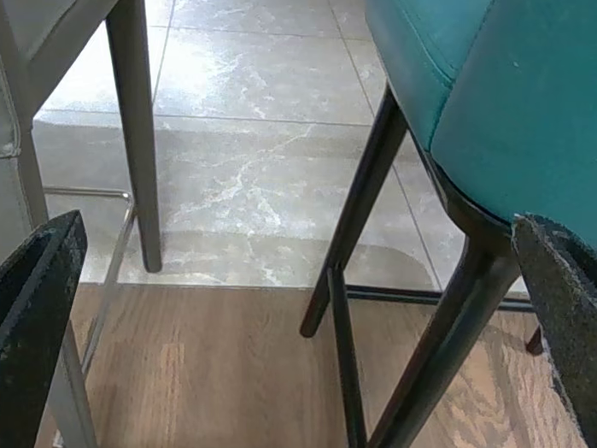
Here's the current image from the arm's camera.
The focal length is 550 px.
Okay, the surface at (488, 282) versus the surface at (245, 11): which one's closer to the camera? Return JSON. Answer: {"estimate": "surface at (488, 282)"}
How far is it from the surface at (12, 223) over to the surface at (488, 282), in inches? Return JSON. Answer: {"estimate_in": 13.0}
I'd like the distance from the camera to the surface at (107, 202). Answer in inches. Return JSON. Answer: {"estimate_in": 42.3}
Which one is deeper in the image, the surface at (254, 198) or the surface at (475, 243)? Return JSON. Answer: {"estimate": "surface at (254, 198)"}
Which of the two, the surface at (585, 219) or the surface at (12, 223), is further from the camera? Return JSON. Answer: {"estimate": "surface at (12, 223)"}
